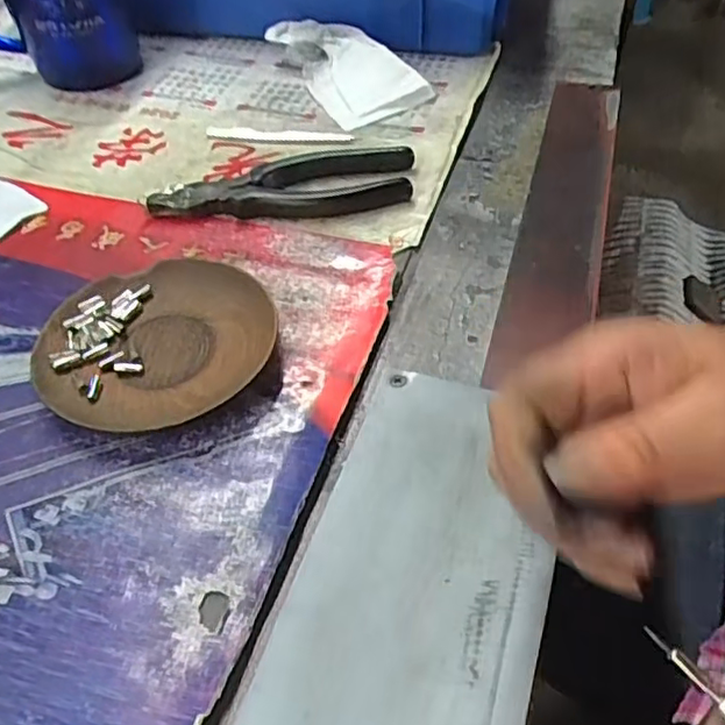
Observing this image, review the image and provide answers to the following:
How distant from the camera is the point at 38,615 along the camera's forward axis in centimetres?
26.9

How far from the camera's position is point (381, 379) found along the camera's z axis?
1.101 ft

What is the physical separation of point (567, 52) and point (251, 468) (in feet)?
1.499

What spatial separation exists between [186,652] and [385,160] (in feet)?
1.047

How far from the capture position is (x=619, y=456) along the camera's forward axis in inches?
8.05

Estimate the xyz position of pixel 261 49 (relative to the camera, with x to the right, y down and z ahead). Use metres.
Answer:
(-0.083, -0.256, 0.574)

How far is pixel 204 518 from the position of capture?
0.958ft

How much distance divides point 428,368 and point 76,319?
18.1cm

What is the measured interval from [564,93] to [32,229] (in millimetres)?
384

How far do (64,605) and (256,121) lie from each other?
0.356 metres

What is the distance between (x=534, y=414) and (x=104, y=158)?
0.384 m

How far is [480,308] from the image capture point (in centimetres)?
37.3

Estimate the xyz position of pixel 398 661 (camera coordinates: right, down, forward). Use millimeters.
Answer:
(13, 106, 243)

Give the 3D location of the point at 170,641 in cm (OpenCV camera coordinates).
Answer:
(-7.1, 10.4, 25.8)

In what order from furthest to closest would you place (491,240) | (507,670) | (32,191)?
(32,191), (491,240), (507,670)

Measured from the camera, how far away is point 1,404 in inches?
13.30

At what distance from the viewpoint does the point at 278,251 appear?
408 millimetres

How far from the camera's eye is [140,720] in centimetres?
24.0

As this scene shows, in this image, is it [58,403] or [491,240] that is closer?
[58,403]

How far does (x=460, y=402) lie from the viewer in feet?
1.051

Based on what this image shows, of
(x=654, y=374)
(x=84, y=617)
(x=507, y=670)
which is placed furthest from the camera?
(x=84, y=617)

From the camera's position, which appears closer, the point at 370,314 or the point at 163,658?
the point at 163,658

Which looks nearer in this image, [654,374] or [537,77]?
[654,374]
